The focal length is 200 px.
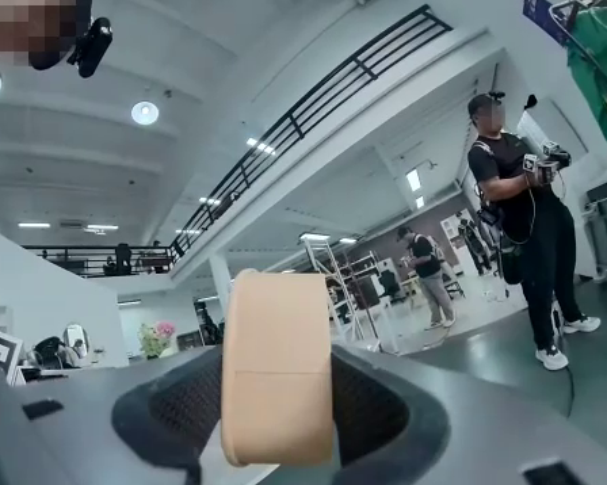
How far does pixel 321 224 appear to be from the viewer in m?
4.591

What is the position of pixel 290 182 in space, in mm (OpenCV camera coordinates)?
(-159, -786, 2605)

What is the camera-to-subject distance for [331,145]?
7.487 ft

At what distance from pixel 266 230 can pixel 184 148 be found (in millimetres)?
3073

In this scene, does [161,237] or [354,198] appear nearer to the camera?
[354,198]

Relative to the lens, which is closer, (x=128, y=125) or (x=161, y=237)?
(x=128, y=125)

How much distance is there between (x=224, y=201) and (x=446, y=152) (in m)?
4.546

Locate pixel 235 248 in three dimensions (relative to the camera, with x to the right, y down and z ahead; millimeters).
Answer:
(-1590, 140, 4583)

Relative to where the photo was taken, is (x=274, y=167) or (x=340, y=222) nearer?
(x=274, y=167)

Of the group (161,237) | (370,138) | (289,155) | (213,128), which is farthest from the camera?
(161,237)

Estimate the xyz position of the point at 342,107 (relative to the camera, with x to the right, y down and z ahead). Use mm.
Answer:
(475, -1548, 2132)

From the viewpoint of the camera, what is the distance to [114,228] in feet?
18.976

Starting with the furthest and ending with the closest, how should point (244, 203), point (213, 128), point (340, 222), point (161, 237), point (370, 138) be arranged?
point (161, 237), point (340, 222), point (213, 128), point (244, 203), point (370, 138)

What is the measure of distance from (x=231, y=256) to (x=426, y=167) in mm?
4465

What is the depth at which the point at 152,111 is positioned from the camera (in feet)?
8.843

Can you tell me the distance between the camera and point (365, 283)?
2935 mm

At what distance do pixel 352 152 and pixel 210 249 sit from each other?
9.719 feet

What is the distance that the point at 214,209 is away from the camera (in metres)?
3.963

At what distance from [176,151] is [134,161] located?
51.10 inches

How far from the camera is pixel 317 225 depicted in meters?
4.553

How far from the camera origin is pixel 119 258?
3977mm

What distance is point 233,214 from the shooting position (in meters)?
3.150

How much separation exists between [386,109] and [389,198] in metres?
3.050
